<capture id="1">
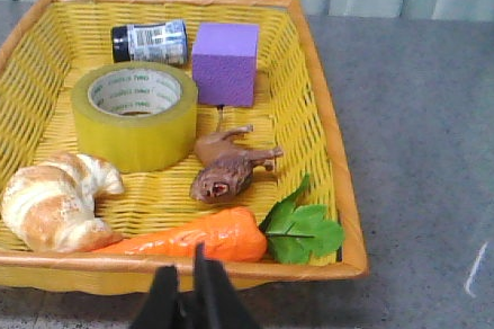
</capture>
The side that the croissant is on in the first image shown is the left.
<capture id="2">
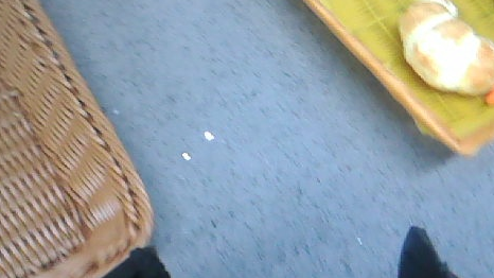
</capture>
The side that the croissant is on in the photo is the right.
